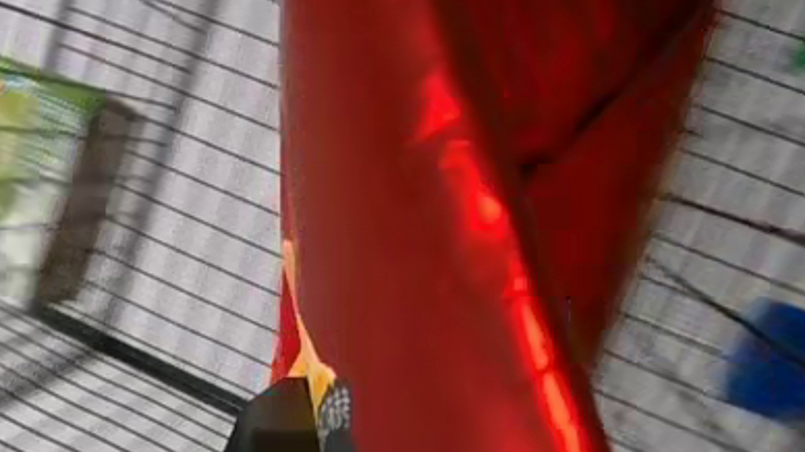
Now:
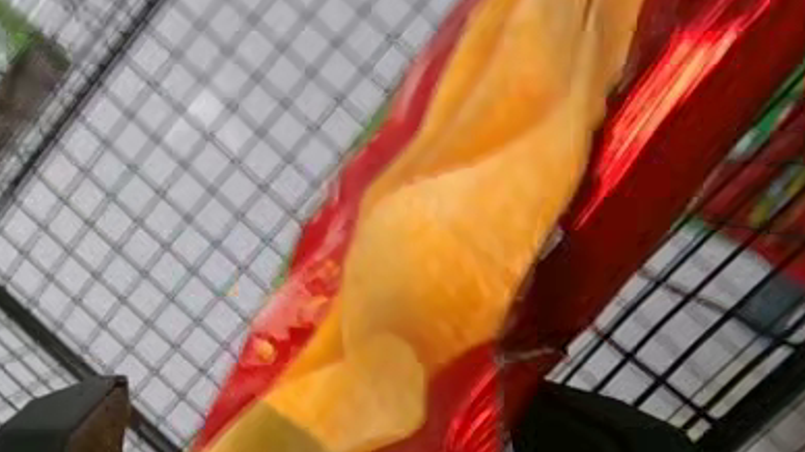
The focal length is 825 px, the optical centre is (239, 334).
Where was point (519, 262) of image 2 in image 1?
moved
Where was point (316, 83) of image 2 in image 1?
hidden
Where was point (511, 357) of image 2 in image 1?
moved
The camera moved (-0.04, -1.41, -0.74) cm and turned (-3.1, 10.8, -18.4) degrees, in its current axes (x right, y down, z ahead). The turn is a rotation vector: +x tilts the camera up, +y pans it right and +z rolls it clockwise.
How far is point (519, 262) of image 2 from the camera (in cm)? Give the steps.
Same point in image 1: it moved, so can't triangulate
Estimated depth ≈ 7.7 cm
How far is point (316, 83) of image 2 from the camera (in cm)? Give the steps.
Same point in image 1: hidden, so can't triangulate
Estimated depth ≈ 34.5 cm
